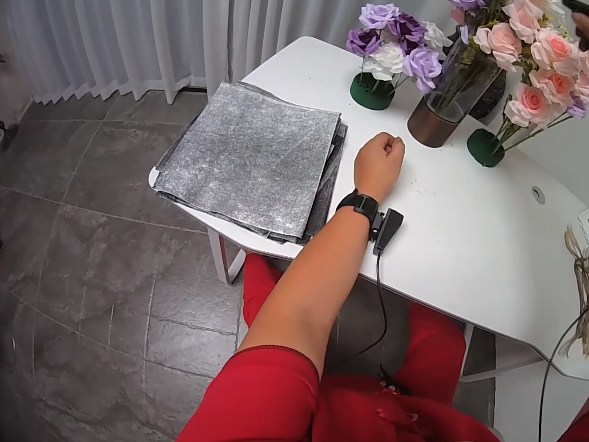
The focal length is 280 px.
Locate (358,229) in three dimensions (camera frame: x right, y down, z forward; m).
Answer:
(0.088, 0.012, 0.372)

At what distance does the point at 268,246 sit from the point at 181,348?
34.17 inches

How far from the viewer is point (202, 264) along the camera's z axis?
1130 millimetres

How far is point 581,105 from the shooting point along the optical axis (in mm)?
272

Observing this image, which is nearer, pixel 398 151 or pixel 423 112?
pixel 398 151

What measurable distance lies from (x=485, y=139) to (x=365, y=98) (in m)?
0.304

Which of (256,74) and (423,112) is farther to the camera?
(256,74)

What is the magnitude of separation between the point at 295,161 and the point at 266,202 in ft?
0.298

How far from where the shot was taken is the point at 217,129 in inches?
18.73

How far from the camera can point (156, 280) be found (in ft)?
3.539

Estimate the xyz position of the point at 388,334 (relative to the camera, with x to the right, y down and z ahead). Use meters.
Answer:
(0.397, 0.509, 1.100)

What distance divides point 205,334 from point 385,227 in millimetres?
927

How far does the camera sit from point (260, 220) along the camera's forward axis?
41.8cm

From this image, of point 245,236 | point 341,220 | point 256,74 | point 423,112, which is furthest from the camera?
point 256,74

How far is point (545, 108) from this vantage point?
0.280 m

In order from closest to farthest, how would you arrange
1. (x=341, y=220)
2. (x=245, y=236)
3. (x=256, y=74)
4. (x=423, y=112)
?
(x=341, y=220) → (x=245, y=236) → (x=423, y=112) → (x=256, y=74)

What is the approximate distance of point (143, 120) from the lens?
4.631 feet

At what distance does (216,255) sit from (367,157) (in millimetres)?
618

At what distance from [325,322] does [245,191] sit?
0.768ft

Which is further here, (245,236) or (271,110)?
(271,110)

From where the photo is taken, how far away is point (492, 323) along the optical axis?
0.377 meters

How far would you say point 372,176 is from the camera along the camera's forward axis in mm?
409

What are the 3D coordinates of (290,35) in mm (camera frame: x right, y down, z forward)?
(-65, -879, 1118)
